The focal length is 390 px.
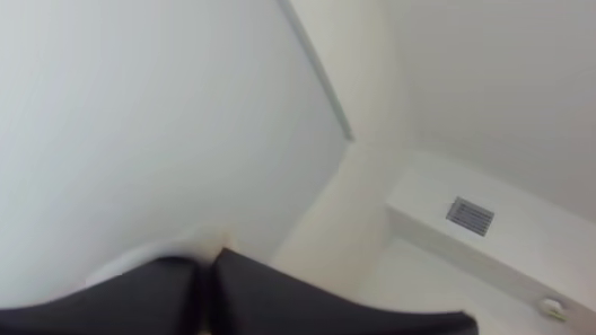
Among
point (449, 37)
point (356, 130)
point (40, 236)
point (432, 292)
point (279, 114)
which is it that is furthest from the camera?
point (432, 292)

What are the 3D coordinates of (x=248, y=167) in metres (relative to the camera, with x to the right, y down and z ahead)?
(-0.137, 0.000, 1.089)

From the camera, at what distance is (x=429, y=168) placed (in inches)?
75.77

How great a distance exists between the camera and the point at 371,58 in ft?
4.502

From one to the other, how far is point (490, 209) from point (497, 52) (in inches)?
31.98

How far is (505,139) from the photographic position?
1492mm

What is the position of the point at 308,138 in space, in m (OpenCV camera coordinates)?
(0.036, -0.093, 1.255)

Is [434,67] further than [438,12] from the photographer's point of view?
Yes

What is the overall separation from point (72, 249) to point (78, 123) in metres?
0.295

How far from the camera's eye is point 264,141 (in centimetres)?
110.4

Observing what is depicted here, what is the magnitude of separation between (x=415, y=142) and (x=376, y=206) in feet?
1.324

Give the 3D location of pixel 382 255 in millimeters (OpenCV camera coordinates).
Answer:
(491, 491, 2145)

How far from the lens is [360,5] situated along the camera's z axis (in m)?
1.231

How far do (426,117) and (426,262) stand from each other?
80.5cm

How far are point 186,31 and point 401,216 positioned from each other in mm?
1452

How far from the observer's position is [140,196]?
2.780 feet

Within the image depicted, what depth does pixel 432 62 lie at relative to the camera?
1426 mm

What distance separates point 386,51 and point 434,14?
27.2cm

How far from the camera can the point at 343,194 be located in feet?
5.052

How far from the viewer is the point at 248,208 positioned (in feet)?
3.748

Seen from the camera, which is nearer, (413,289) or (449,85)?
(449,85)

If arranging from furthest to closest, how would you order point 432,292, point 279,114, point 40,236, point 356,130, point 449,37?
point 432,292 > point 356,130 > point 449,37 > point 279,114 > point 40,236

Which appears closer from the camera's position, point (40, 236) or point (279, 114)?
point (40, 236)
